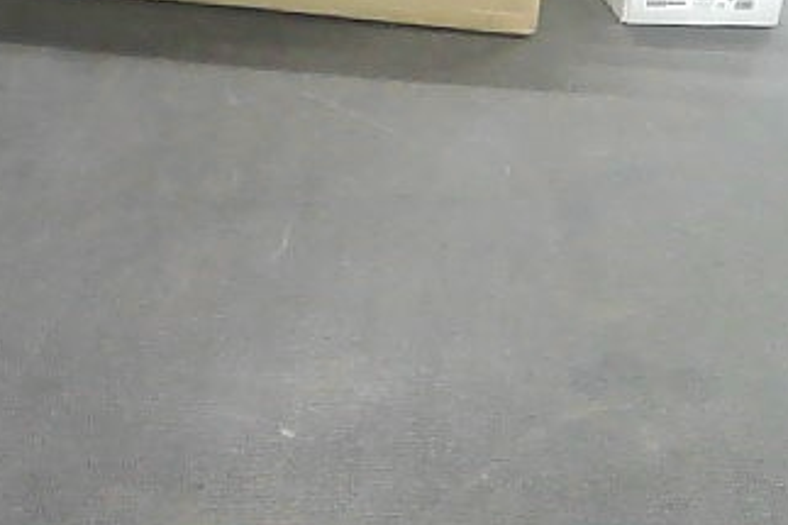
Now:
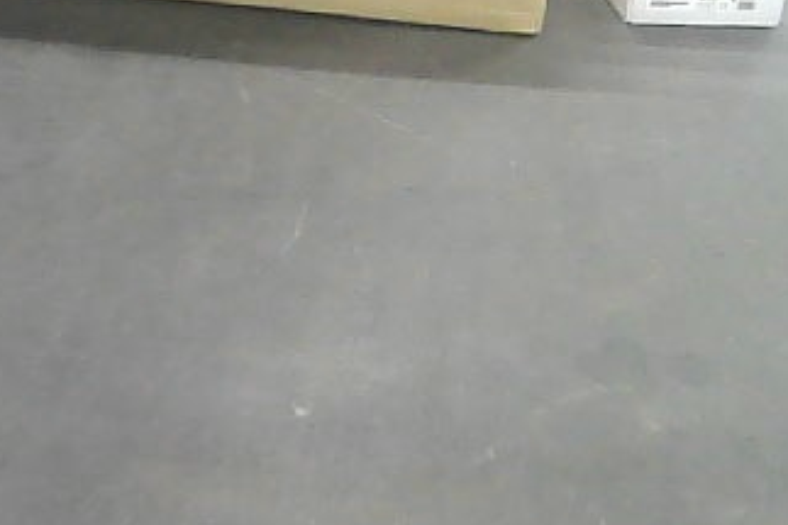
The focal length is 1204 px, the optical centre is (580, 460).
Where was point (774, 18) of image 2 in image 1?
[773, 18]
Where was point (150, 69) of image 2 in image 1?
[134, 72]
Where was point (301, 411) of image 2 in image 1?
[287, 432]
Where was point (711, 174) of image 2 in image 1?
[710, 180]
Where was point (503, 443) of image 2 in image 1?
[498, 466]
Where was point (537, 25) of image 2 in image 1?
[532, 26]
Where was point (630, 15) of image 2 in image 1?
[626, 15]
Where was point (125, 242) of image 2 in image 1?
[106, 255]
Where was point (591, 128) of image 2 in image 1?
[587, 132]
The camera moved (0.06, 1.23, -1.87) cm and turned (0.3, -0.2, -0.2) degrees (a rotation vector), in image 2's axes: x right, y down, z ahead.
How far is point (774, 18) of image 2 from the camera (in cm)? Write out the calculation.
Same point in image 1: (773, 18)
Lens distortion: small
Corrected for the turn = (773, 18) rotated by (-0.3, 0.2, 0.2) degrees = (778, 26)
Disparity in y = 26 - 18 = 8 px, too small to triangulate
Depth ≈ 104.7 cm
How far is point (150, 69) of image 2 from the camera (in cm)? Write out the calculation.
Same point in image 1: (134, 72)
Lens distortion: small
Corrected for the turn = (134, 72) rotated by (-0.3, 0.2, 0.2) degrees = (141, 78)
Disparity in x = 141 - 150 = -9 px, too small to triangulate
Depth ≈ 83.4 cm
